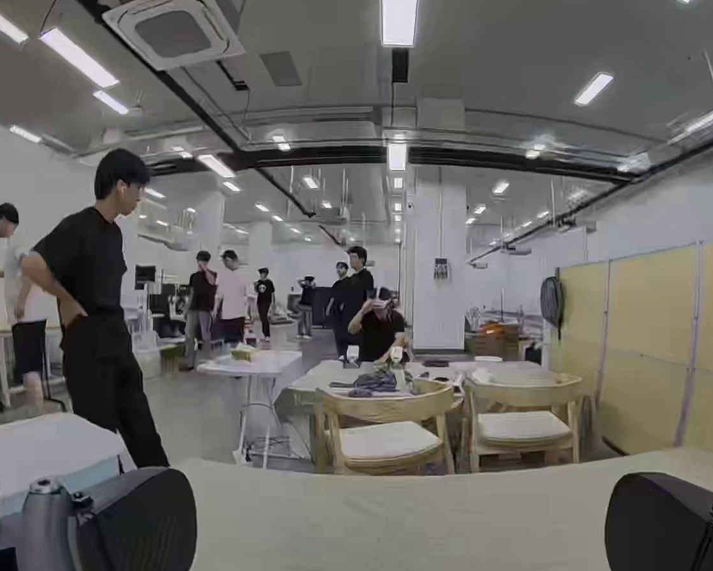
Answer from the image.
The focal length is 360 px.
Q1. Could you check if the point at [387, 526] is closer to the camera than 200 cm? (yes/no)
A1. yes

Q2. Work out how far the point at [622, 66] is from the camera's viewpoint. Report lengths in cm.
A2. 443.4 cm

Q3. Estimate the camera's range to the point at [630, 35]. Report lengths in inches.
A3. 143.6 in

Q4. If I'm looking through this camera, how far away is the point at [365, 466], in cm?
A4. 133.9 cm

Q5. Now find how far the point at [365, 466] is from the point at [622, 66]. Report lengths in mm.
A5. 7155 mm

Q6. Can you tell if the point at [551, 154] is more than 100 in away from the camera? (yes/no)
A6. yes

